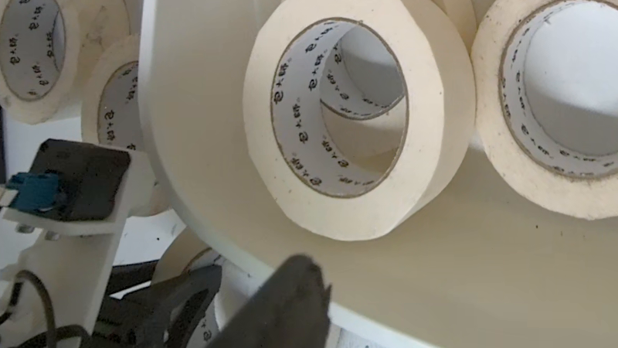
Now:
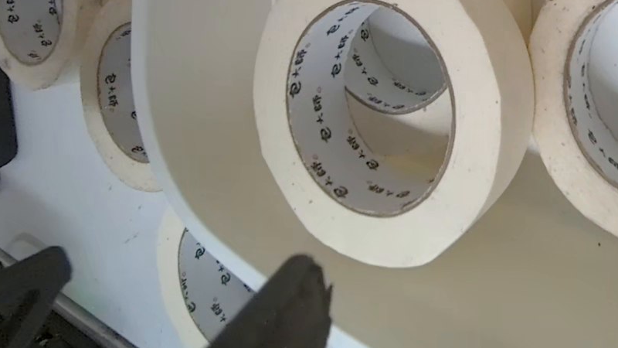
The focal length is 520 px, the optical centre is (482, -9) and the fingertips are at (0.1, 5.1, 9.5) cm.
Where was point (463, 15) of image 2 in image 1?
[415, 27]
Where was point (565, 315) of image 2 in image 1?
[502, 275]
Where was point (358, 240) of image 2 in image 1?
[329, 219]
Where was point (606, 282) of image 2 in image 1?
[538, 250]
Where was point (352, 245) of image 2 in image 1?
[324, 225]
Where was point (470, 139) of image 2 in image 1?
[419, 125]
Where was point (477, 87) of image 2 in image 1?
[426, 83]
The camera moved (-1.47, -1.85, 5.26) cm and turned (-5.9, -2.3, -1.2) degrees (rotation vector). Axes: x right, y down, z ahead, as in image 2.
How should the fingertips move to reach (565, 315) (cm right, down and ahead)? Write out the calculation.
Match in image 1: (502, 275)
Lens distortion: small
Corrected for the turn = (502, 275) rotated by (5.9, 2.3, 1.2) degrees = (516, 210)
Disparity in y = 210 - 315 = -105 px
Pixels from centre = 210 - (-9) = 219 px
Depth = (focal length * move down - pixels from centre * move ahead) / disparity = (520 * (-1.85) - 219 * 5.26) / (-105) = (-962 - 1151.94) / (-105) = -2113.94 / (-105) = 20.1 cm
Right of the camera ~ 3.2 cm
Down from the camera ~ 11.7 cm
From the fingertips = (right, down, depth) - fingertips = (3.2, 11.7, 20.1) - (0.1, 5.1, 9.5) = (3.1, 6.6, 10.6) cm
Would closing now pinch that exact spot? no
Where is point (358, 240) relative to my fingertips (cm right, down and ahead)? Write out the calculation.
Match in image 1: (329, 219)
Lens distortion: small
Corrected for the turn = (329, 219) rotated by (5.9, 2.3, 1.2) degrees = (353, 153)
Disparity in y = 153 - 240 = -87 px
Pixels from centre = 153 - (-9) = 162 px
Depth = (focal length * move down - pixels from centre * move ahead) / disparity = (520 * (-1.85) - 162 * 5.26) / (-87) = (-962 - 852.12) / (-87) = -1814.12 / (-87) = 20.9 cm
Right of the camera ~ -5.0 cm
Down from the camera ~ 9.3 cm
From the fingertips = (right, down, depth) - fingertips = (-5.0, 9.3, 20.9) - (0.1, 5.1, 9.5) = (-5.1, 4.2, 11.4) cm
Would closing now pinch that exact spot? no
